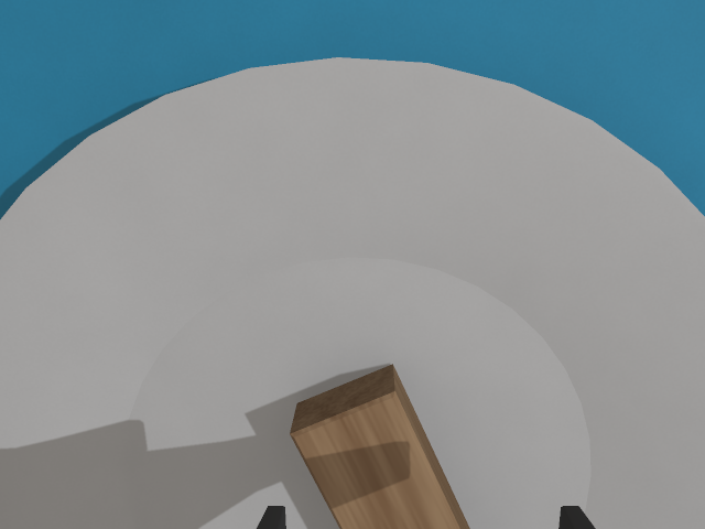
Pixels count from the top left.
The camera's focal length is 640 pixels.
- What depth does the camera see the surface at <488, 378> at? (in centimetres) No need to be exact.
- It's about 20 centimetres away.
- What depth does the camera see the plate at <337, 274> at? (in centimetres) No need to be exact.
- It's about 19 centimetres away.
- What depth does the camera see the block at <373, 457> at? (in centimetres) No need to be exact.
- It's about 18 centimetres away.
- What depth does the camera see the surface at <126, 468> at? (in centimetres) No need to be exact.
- It's about 21 centimetres away.
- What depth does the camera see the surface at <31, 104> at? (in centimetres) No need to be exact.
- It's about 19 centimetres away.
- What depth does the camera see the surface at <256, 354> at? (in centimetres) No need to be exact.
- It's about 20 centimetres away.
